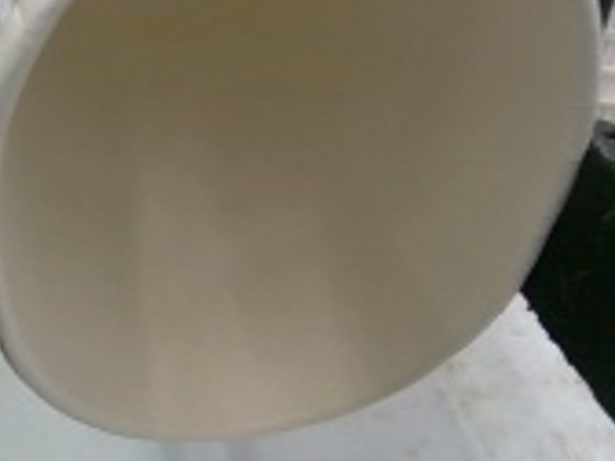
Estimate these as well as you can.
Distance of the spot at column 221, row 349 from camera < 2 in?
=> No.
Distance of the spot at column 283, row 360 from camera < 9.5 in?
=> Yes.
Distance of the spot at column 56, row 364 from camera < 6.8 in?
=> Yes.
